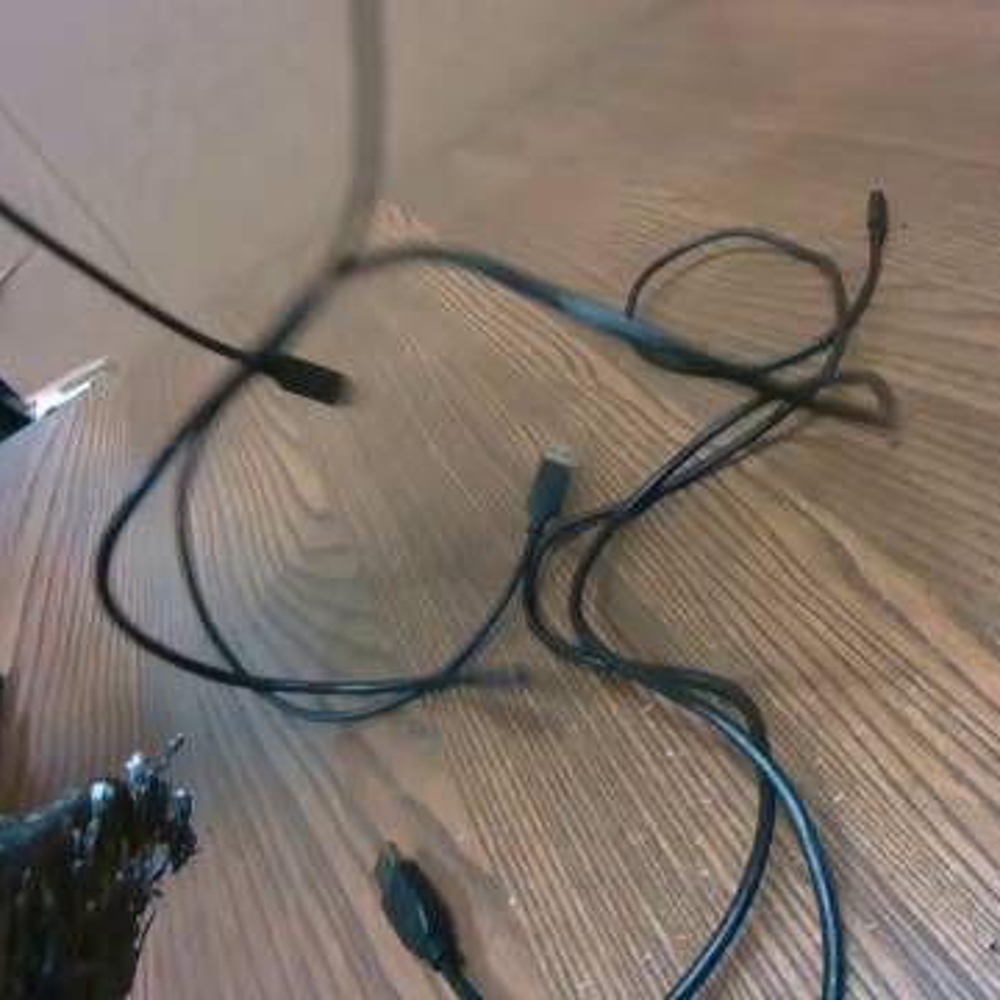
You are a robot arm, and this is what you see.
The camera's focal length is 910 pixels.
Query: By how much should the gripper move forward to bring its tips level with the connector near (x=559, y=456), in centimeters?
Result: around 32 centimeters
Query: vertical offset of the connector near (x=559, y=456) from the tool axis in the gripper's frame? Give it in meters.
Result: 0.09 meters down
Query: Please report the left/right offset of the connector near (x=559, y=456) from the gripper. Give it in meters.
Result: 0.03 meters left
